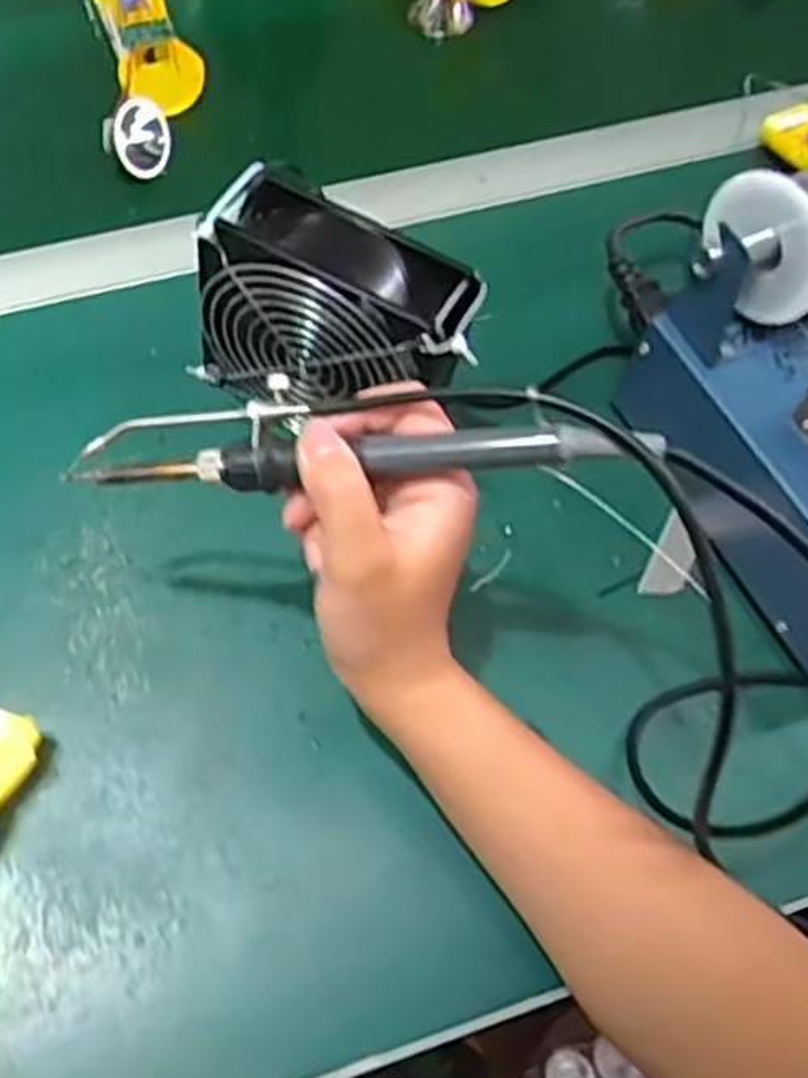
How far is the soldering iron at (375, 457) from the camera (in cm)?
34.2
